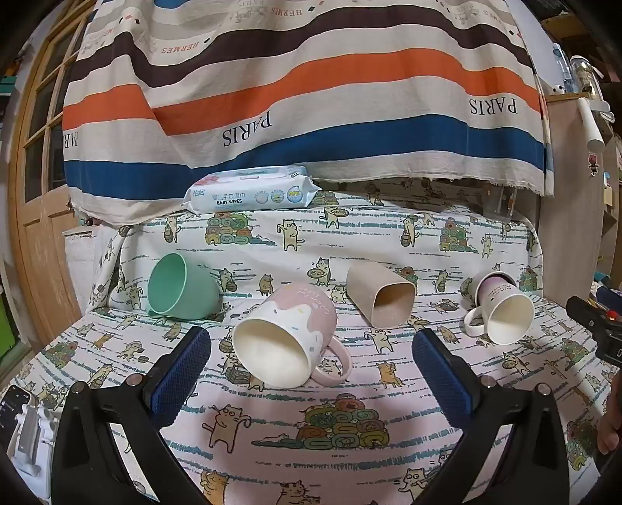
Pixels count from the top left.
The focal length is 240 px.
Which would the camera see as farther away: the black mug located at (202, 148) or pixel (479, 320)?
not visible

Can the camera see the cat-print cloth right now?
yes

